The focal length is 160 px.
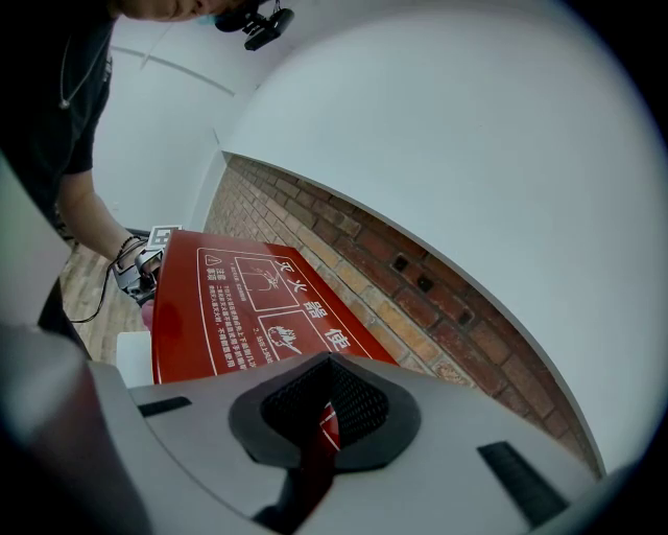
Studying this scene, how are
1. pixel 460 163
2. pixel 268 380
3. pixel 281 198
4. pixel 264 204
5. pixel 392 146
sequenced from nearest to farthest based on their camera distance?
pixel 268 380 → pixel 460 163 → pixel 392 146 → pixel 281 198 → pixel 264 204

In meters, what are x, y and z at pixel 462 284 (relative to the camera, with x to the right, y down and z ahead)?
(0.296, 0.020, 0.288)

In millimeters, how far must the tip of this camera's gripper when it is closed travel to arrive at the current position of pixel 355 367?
32

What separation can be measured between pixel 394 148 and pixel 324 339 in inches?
14.22

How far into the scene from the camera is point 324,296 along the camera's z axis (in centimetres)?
19.1

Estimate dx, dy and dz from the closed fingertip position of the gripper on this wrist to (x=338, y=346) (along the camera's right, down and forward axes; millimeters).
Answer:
(16, 10, 28)

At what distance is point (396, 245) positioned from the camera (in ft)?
1.267

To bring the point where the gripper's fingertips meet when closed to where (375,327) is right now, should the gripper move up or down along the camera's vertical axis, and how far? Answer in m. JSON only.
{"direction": "down", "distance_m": 0.086}

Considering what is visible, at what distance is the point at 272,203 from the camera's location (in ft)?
2.460

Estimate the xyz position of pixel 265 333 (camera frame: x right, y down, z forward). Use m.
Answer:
(-0.047, 0.042, 0.108)

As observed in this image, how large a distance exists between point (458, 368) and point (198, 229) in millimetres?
2799

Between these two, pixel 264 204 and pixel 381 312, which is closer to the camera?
pixel 381 312

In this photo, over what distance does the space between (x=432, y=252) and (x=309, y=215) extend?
0.462 metres

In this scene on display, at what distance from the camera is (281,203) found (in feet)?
2.302

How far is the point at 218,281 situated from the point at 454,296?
1.371ft

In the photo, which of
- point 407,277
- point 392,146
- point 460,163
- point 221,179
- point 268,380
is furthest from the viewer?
point 221,179

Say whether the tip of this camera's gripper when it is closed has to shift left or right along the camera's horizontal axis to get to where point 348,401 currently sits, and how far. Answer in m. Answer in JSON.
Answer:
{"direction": "right", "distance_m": 0.018}

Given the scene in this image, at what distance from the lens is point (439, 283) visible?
31.9 centimetres

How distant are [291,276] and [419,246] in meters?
0.319

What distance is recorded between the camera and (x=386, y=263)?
399 mm

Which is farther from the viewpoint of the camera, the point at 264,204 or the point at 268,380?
the point at 264,204

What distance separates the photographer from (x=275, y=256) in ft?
0.685

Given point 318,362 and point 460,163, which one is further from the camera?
point 460,163

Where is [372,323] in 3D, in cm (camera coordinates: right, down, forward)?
(11.6, 12.9, 41.0)

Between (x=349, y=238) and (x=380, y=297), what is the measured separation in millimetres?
197

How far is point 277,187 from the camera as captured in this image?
744 mm

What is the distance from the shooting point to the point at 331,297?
0.648 feet
